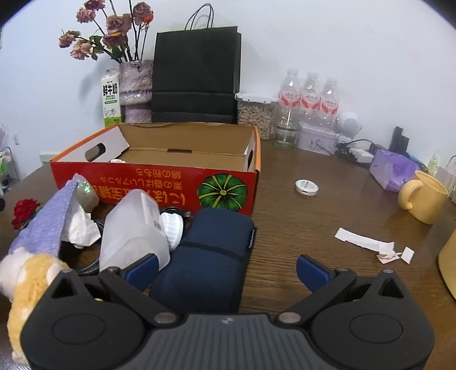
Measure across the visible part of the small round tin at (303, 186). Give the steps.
Physical span ≈ 4.1 cm
Opposite edges: (294, 183), (317, 191)
Span in the image = √((317 − 294)² + (191 − 183)²) = 24 px
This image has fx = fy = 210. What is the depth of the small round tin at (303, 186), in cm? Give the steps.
Depth = focal length × physical span / span in the image = 210 × 4.1 / 24 = 35.9 cm
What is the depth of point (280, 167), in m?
0.421
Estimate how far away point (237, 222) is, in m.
0.221
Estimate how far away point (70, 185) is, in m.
0.193
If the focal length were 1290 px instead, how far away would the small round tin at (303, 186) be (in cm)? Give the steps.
Depth = focal length × physical span / span in the image = 1290 × 4.1 / 24 = 220.4 cm
